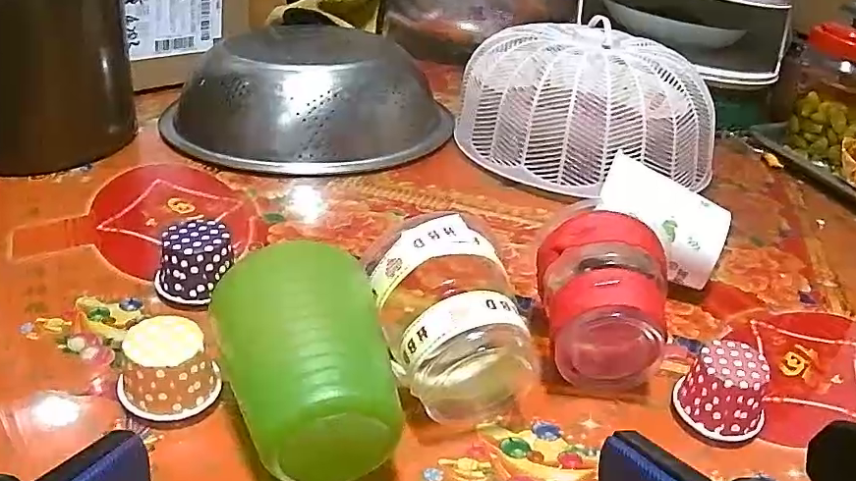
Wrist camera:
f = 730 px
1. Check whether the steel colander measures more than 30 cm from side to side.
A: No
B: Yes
A
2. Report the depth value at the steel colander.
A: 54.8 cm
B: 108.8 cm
A
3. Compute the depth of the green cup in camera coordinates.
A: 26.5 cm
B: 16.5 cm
A
